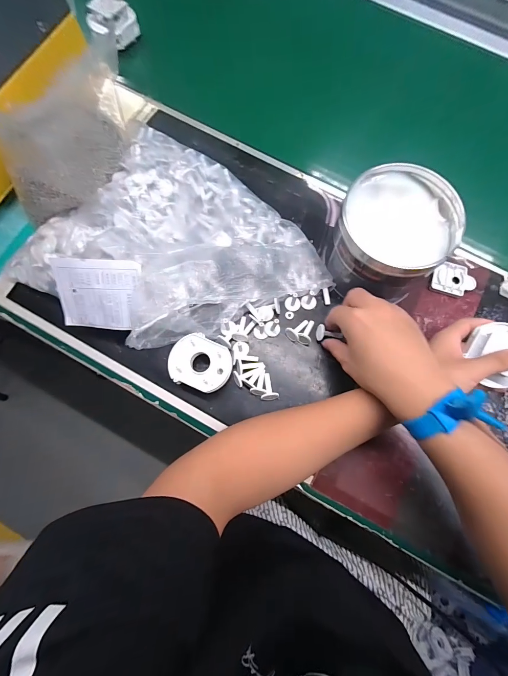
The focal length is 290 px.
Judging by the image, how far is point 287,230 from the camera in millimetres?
392

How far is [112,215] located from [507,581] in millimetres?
538

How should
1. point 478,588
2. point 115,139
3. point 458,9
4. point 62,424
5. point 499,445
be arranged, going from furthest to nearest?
1. point 62,424
2. point 458,9
3. point 115,139
4. point 478,588
5. point 499,445

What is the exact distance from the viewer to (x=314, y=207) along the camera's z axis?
423 mm

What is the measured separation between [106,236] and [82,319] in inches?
4.01

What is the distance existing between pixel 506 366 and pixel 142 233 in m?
0.43

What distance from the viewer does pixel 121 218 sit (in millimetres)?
375

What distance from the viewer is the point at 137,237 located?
14.58 inches

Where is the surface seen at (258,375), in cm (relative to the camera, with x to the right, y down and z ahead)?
(0.7, 4.7, 35.6)

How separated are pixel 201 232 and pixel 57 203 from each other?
0.568 feet

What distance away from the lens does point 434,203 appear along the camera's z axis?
333 millimetres

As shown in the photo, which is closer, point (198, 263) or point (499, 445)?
point (499, 445)

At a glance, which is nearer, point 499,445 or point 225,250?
point 499,445

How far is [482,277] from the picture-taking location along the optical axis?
1.253ft

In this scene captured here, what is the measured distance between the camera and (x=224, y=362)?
1.135ft

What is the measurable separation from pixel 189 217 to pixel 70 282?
16.2cm

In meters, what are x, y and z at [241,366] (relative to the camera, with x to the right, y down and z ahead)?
(-0.014, 0.035, 0.352)

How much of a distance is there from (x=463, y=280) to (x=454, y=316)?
0.167ft

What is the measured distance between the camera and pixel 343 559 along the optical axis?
1.443ft

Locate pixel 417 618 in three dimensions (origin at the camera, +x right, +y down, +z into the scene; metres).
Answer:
(0.257, 0.442, 0.417)

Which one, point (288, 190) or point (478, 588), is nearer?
point (478, 588)

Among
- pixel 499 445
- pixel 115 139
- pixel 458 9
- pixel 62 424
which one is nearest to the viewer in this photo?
pixel 499 445

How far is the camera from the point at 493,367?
271 mm
